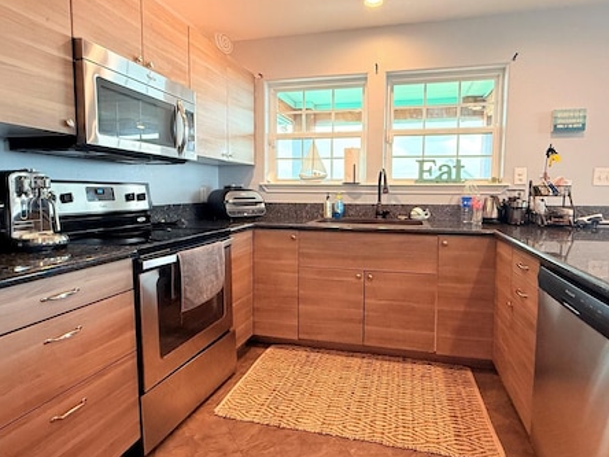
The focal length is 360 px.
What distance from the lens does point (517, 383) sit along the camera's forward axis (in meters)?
1.63

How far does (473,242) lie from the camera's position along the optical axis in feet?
6.86

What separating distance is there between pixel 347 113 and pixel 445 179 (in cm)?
97

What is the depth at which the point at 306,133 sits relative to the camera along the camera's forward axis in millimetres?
3065

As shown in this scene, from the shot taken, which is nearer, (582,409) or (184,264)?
(582,409)

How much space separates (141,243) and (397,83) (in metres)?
2.26

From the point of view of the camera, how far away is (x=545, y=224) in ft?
7.15

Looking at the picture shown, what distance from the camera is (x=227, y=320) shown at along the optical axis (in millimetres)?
2123

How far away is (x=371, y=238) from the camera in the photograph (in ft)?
7.52

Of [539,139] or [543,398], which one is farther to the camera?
[539,139]

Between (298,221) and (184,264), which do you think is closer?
(184,264)

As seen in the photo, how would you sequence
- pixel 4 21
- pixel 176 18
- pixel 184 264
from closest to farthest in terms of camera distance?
pixel 4 21 → pixel 184 264 → pixel 176 18

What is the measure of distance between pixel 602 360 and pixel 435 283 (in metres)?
1.28

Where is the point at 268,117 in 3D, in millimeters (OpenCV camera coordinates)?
(-299, -967, 3097)

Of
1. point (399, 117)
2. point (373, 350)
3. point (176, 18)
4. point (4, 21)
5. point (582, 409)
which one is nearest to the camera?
point (582, 409)

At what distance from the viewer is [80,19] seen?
1.49 m

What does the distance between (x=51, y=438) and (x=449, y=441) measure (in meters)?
1.51

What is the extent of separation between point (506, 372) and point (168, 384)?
65.5 inches

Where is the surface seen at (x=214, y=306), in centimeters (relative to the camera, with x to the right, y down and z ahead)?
(-48, 42, 200)

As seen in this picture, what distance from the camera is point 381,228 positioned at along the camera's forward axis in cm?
226

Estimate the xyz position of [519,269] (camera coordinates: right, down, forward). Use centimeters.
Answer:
(102, 19, 162)

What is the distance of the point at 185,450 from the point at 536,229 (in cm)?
215

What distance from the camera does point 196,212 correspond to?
2.89 m
